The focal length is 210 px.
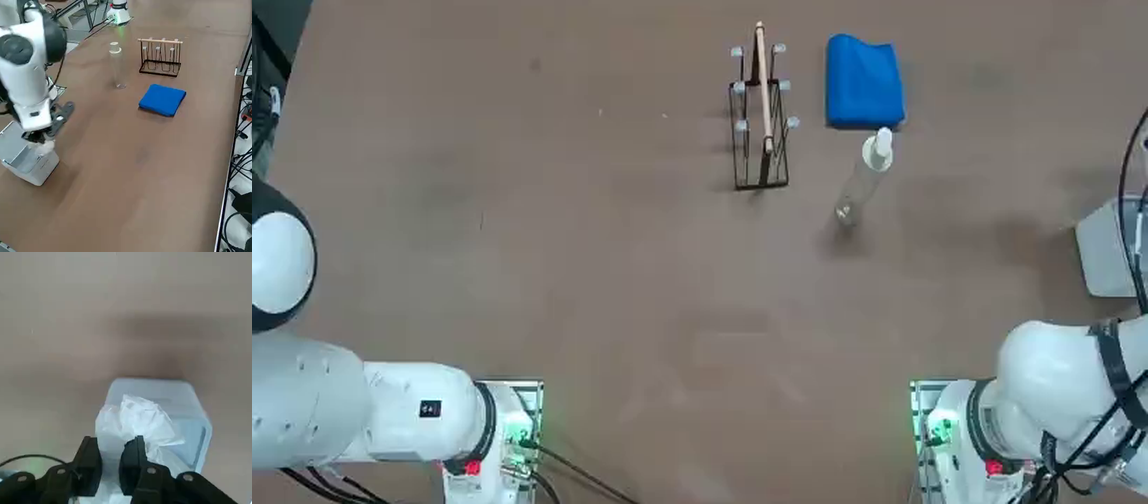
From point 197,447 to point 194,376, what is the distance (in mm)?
121

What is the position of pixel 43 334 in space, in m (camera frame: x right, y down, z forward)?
(-0.136, -0.071, 0.344)

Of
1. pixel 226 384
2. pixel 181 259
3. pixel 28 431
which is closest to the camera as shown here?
pixel 181 259

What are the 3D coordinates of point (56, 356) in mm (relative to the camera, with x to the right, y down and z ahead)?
(-121, -37, 361)

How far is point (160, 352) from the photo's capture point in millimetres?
345

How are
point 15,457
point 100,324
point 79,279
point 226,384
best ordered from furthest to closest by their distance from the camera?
point 15,457, point 226,384, point 100,324, point 79,279

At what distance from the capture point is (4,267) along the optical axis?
302mm

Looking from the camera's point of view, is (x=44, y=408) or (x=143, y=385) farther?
(x=44, y=408)

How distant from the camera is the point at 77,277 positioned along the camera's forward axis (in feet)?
0.99

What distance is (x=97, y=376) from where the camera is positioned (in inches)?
14.69

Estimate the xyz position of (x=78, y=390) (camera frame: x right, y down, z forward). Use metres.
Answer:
(-0.088, 0.024, 0.389)

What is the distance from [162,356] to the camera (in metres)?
0.35

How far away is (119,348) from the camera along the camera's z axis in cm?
34.6

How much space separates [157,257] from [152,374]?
0.18m

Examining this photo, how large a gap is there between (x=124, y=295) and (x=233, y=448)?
371 mm

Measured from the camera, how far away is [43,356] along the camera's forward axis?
1.188 ft

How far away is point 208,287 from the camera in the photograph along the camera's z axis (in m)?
0.30

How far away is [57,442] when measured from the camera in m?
0.45

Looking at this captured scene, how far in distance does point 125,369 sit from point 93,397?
86mm

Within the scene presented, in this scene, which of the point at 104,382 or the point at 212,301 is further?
the point at 104,382

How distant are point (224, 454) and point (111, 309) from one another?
1.234 ft

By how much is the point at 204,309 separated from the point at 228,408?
0.19m
